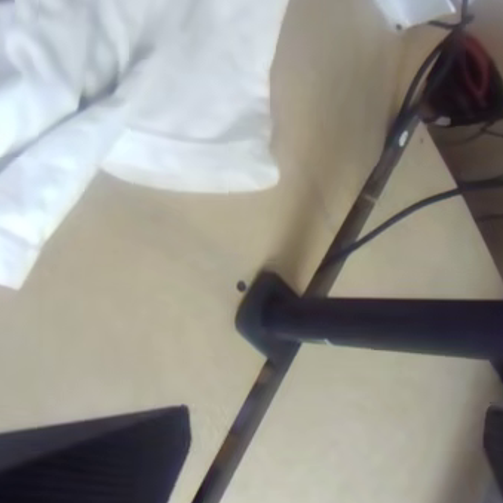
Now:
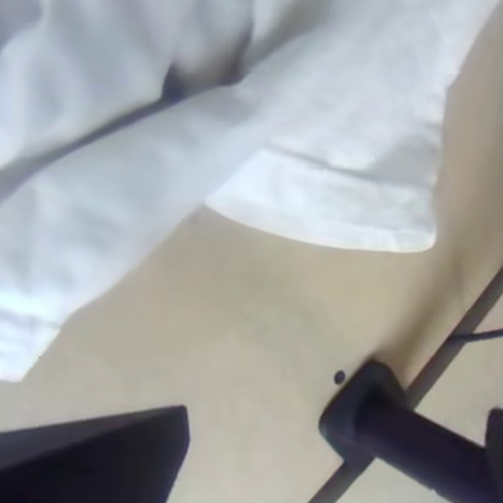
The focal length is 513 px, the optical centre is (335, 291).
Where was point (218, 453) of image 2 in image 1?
[161, 352]
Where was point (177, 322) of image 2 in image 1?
[113, 250]
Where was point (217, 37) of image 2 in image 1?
[102, 72]
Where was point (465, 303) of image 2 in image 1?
[333, 224]
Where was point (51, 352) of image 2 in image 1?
[36, 276]
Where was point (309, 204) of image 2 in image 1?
[184, 164]
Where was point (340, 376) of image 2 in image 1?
[241, 285]
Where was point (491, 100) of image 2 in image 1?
[308, 74]
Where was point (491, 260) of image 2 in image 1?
[348, 190]
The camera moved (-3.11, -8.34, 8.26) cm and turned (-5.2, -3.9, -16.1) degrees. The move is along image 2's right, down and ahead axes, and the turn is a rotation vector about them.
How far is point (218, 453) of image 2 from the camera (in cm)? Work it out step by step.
In image 1: (161, 352)
Lens distortion: too large to triangulate
Estimated depth ≈ 19.5 cm
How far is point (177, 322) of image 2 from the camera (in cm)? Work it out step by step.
In image 1: (113, 250)
Lens distortion: too large to triangulate
Estimated depth ≈ 16.9 cm
